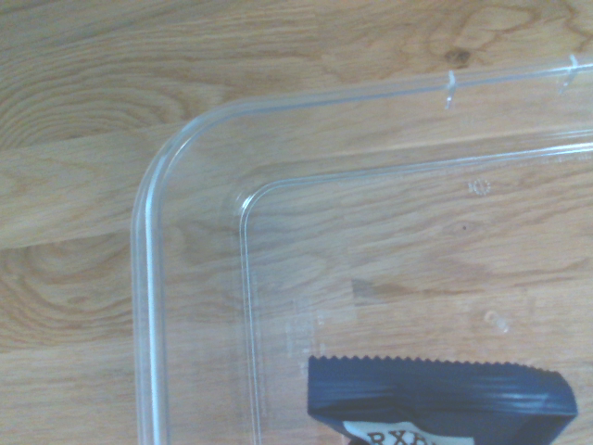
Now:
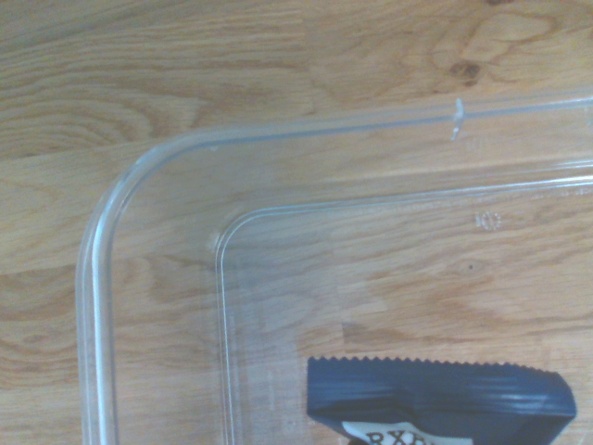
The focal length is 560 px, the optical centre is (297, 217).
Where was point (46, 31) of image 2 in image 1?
[89, 29]
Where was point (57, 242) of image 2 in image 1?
[99, 212]
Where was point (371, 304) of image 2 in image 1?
[377, 262]
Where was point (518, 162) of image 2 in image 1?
[505, 136]
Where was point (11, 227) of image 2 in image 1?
[58, 200]
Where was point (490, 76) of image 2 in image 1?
[479, 61]
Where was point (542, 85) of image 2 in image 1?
[525, 69]
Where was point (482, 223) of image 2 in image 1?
[474, 189]
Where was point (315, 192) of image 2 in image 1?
[327, 165]
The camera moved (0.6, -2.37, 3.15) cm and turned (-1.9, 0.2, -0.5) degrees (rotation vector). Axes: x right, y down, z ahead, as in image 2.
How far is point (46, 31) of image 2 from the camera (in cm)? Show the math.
Match in image 1: (89, 29)
Lens distortion: small
With the camera's turn undone = (89, 29) rotated by (1.9, -0.2, 0.5) degrees = (86, 6)
Disparity in x = 86 − 46 = 40 px
Pixels from centre = 86 − 297 = -211 px
Depth = (focal length × move right − pixels from centre × move ahead) / disparity = (560 × 0.6 − (-211) × 3.15) / 40 = (336 − (-664.65)) / 40 = 1000.65 / 40 = 25.0 cm
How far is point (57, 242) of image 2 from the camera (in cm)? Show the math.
Match in image 1: (99, 212)
Lens distortion: small
With the camera's turn undone = (99, 212) rotated by (1.9, -0.2, 0.5) degrees = (97, 192)
Disparity in y = 192 − 242 = -50 px
Pixels from centre = 192 − 217 = -25 px
Depth = (focal length × move down − pixels from centre × move ahead) / disparity = (560 × (-2.37) − (-25) × 3.15) / (-50) = (-1327.2 − (-78.75)) / (-50) = -1248.45 / (-50) = 25.0 cm
